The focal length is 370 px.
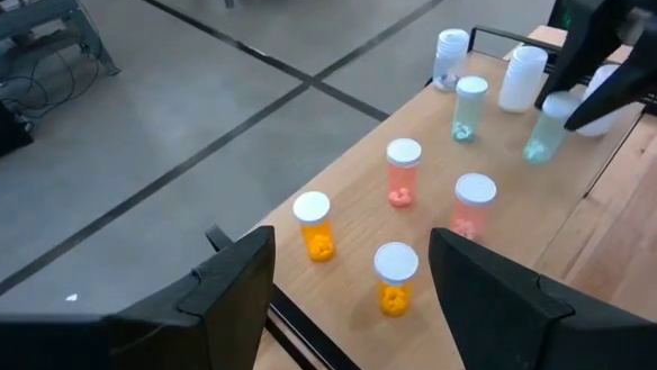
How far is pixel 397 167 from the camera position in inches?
11.31

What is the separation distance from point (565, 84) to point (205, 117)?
2.112 meters

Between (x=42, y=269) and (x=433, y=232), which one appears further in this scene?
(x=42, y=269)

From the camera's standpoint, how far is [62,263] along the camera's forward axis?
1.570 meters

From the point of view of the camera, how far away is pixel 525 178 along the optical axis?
0.330m

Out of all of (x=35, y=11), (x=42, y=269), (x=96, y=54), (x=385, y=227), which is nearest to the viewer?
(x=385, y=227)

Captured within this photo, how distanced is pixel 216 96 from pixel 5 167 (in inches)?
49.55

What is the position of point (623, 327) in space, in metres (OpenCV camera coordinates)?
(0.039, 0.019, 0.048)

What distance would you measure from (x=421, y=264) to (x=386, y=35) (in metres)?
2.545

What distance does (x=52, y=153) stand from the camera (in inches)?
82.03

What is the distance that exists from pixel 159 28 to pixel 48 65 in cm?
87.6

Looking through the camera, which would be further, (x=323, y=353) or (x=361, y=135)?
(x=361, y=135)

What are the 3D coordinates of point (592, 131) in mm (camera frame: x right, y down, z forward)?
(255, -52, 350)

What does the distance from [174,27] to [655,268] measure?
3.378 meters

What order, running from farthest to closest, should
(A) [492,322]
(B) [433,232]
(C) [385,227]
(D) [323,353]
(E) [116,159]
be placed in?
(E) [116,159] → (C) [385,227] → (D) [323,353] → (B) [433,232] → (A) [492,322]

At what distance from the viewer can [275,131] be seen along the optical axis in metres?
2.000

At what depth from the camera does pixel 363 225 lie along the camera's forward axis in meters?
0.318

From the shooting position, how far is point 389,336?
0.837ft

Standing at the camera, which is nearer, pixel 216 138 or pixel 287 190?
pixel 287 190

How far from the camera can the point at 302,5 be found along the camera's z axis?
3.010 metres

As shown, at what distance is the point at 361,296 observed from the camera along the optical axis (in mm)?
277

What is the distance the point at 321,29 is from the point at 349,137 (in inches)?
48.39

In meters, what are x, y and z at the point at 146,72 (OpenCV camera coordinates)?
(-1.300, -0.805, 2.576)
